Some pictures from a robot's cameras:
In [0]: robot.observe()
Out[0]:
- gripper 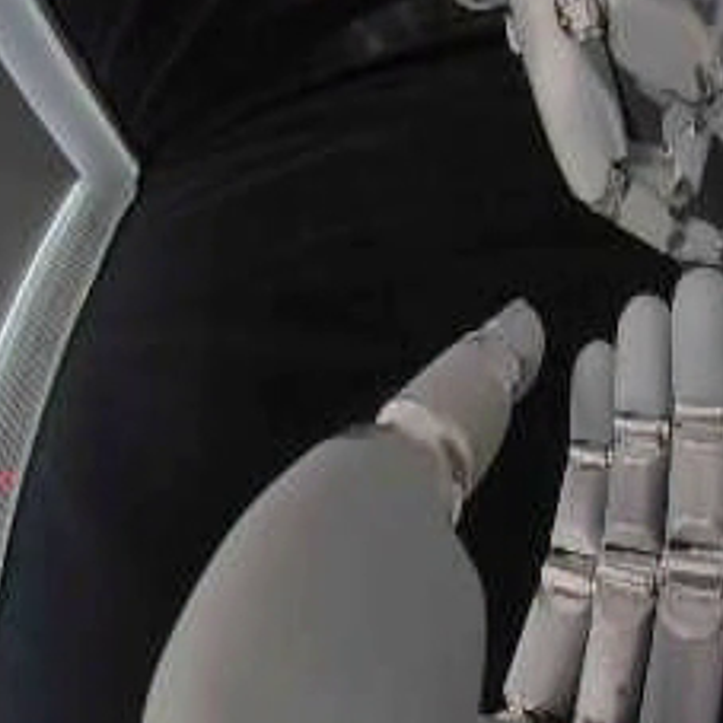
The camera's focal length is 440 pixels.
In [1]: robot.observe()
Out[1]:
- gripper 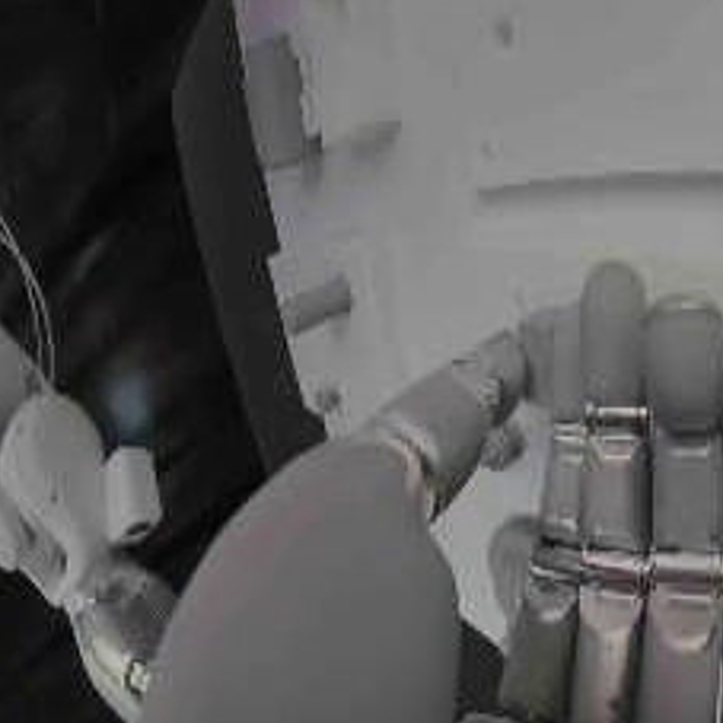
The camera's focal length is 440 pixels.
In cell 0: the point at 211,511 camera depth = 805 millimetres
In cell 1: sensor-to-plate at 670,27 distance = 80 millimetres
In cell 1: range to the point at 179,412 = 1438 millimetres
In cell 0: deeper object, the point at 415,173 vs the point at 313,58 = the point at 313,58
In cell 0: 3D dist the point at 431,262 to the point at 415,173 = 301 millimetres
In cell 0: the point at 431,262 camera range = 936 millimetres
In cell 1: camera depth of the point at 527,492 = 171 millimetres
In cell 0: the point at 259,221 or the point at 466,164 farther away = the point at 259,221
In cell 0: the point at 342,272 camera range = 1013 millimetres
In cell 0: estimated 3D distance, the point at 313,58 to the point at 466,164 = 879 millimetres
